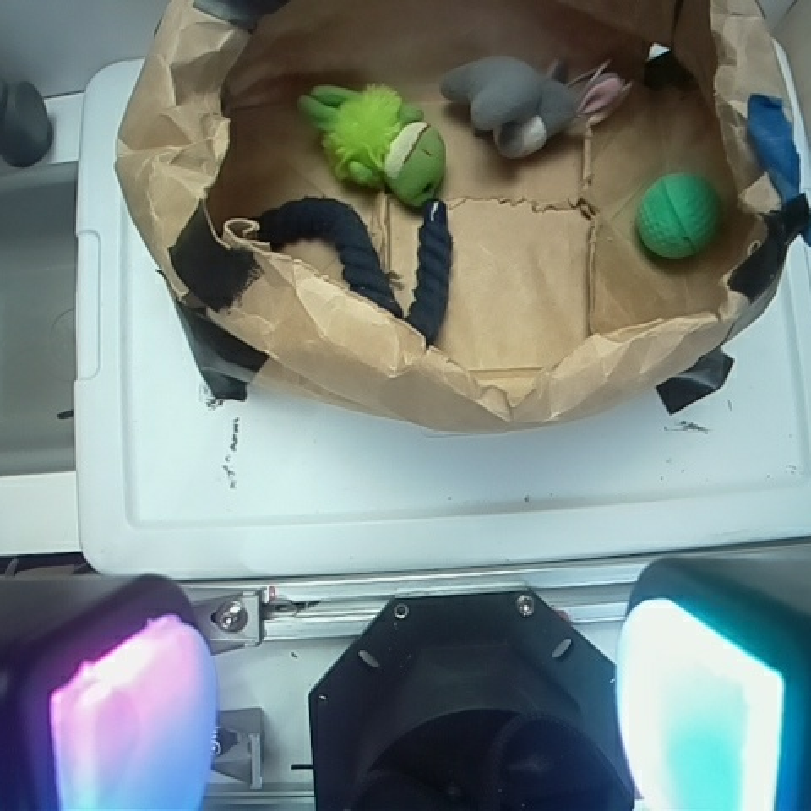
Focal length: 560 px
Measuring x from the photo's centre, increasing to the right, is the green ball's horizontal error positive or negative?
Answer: positive
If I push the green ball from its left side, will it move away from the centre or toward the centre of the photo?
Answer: away from the centre
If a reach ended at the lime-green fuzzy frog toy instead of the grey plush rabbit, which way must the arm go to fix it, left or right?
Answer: right
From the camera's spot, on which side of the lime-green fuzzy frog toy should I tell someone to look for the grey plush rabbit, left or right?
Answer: right
